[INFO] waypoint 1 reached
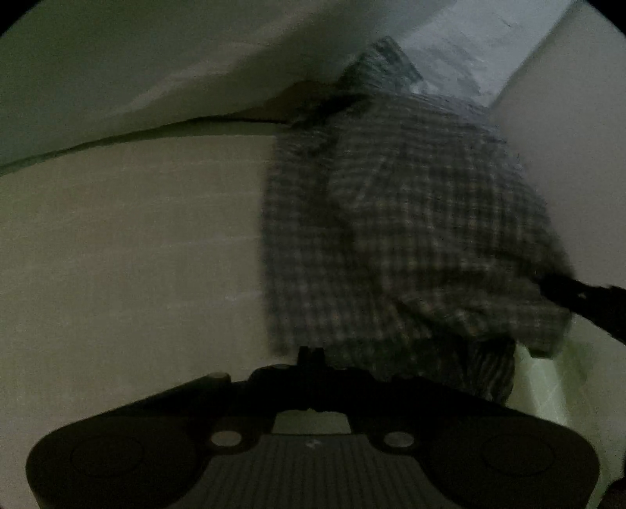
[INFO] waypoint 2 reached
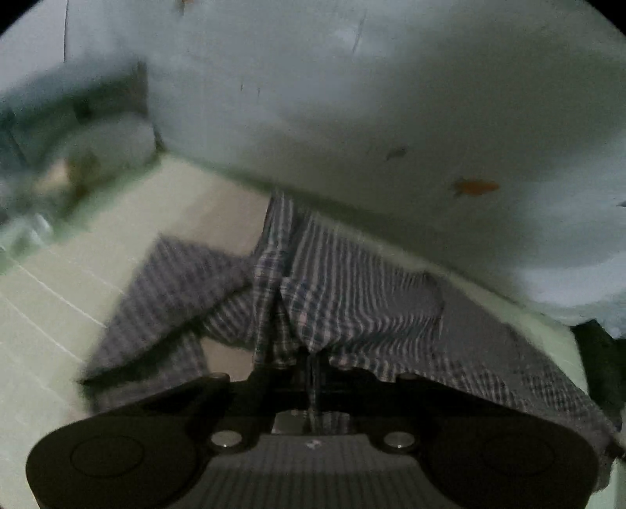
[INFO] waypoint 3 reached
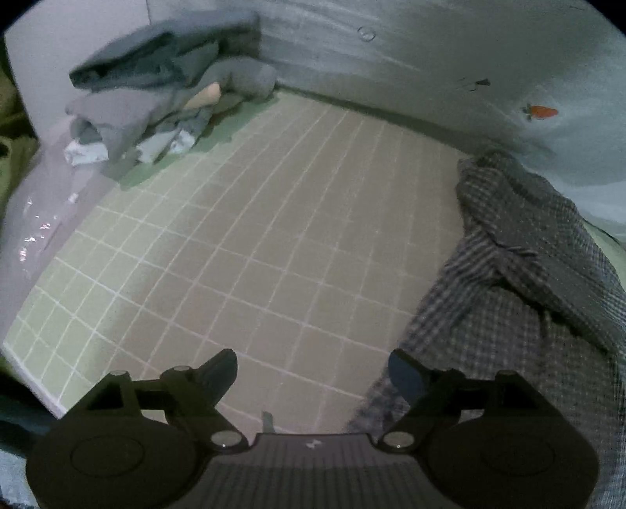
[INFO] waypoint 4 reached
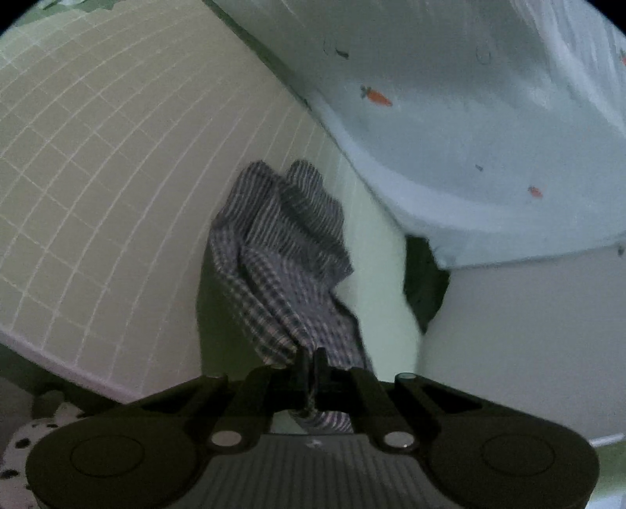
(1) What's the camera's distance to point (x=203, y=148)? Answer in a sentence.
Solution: The range from the camera to point (x=203, y=148) is 35.4 cm.
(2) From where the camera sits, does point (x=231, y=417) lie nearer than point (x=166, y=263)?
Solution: yes
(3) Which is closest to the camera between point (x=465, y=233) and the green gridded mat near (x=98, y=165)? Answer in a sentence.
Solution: Of the green gridded mat near (x=98, y=165) and point (x=465, y=233), the one nearer the lens is the green gridded mat near (x=98, y=165).
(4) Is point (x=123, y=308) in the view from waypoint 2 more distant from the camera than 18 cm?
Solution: yes
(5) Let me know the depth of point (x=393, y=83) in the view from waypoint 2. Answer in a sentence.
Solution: The distance from the camera to point (x=393, y=83) in the view from waypoint 2 comes out to 27.7 cm.
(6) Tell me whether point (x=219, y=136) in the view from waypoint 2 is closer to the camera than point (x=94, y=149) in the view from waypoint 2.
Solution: no
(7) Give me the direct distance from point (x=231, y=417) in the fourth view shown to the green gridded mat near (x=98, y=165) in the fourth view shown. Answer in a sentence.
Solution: Going straight from point (x=231, y=417) in the fourth view shown to the green gridded mat near (x=98, y=165) in the fourth view shown covers 30.9 cm.
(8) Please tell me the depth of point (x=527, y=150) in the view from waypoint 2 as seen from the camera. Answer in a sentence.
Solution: The depth of point (x=527, y=150) in the view from waypoint 2 is 28.3 cm.
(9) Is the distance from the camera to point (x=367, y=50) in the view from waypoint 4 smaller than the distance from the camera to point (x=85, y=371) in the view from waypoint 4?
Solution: no
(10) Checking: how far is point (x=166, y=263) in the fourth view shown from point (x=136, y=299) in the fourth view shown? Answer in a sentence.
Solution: From point (x=166, y=263) in the fourth view shown to point (x=136, y=299) in the fourth view shown it is 5.5 cm.
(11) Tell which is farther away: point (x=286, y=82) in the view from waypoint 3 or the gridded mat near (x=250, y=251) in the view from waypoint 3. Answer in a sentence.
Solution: Between point (x=286, y=82) in the view from waypoint 3 and the gridded mat near (x=250, y=251) in the view from waypoint 3, the one lying at greater depth is point (x=286, y=82) in the view from waypoint 3.
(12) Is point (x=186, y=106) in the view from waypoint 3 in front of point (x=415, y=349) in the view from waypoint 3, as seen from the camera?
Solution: no
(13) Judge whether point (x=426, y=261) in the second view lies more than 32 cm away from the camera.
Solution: yes
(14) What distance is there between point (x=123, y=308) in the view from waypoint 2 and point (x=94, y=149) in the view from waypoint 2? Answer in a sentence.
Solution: The real-world distance between point (x=123, y=308) in the view from waypoint 2 and point (x=94, y=149) in the view from waypoint 2 is approximately 22.5 cm.
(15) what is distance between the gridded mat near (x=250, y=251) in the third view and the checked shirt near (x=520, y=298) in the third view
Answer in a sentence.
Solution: The distance of the gridded mat near (x=250, y=251) in the third view from the checked shirt near (x=520, y=298) in the third view is about 32.1 cm.
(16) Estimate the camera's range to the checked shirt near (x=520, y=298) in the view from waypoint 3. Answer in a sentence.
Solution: From where the picture was taken, the checked shirt near (x=520, y=298) in the view from waypoint 3 is about 29.2 cm away.
